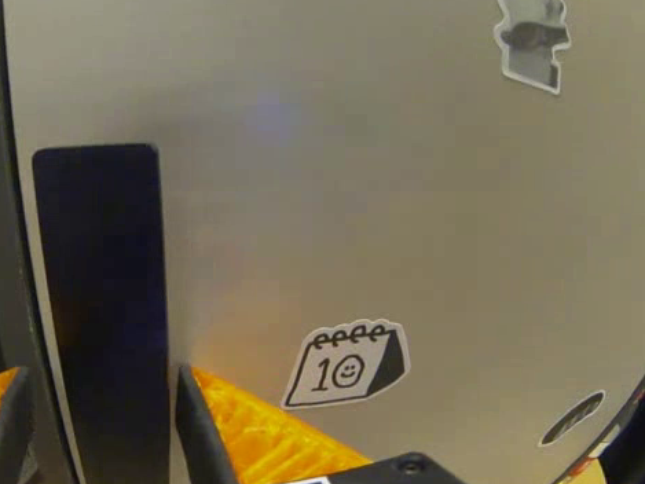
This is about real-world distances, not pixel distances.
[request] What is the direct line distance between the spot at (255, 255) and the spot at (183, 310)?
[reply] Looks like 30 millimetres.
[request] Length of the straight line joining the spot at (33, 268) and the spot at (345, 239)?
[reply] Roughly 99 millimetres.
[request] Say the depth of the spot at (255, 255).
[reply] It's about 137 millimetres away.
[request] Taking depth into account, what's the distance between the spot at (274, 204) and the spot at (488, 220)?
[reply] Roughly 79 millimetres.
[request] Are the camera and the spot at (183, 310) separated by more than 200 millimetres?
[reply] no
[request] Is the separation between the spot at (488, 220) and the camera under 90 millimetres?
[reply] no
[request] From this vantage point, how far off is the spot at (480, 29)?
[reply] About 131 millimetres from the camera.
